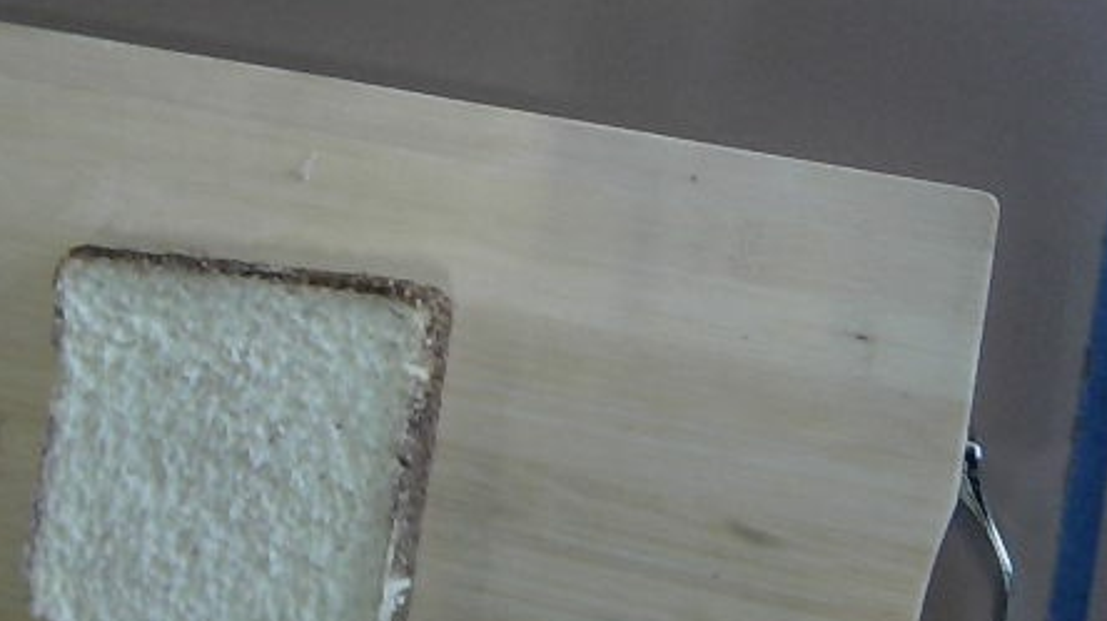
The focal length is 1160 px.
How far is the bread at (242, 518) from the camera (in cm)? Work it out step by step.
Real span: about 10.2 cm
Edge pixels: (39, 496), (416, 537)
Span in the image = sqrt((416 - 39)^2 + (537 - 496)^2) = 379 px
Distance = focal length * real span / span in the image = 1160 * 10.2 / 379 = 31.2 cm
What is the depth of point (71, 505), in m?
0.305
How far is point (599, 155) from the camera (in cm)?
31.3
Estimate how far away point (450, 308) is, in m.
0.310
